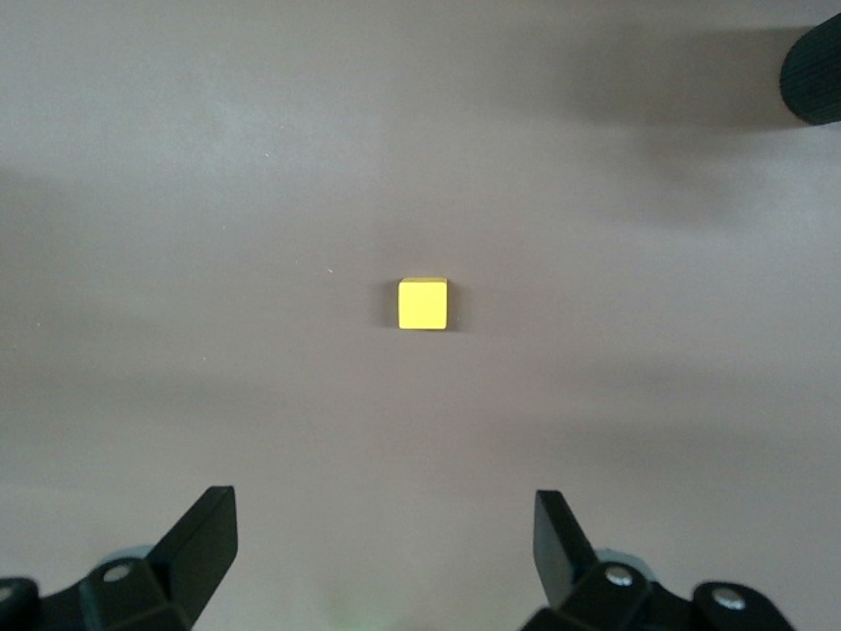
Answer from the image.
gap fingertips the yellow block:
0.375 meters
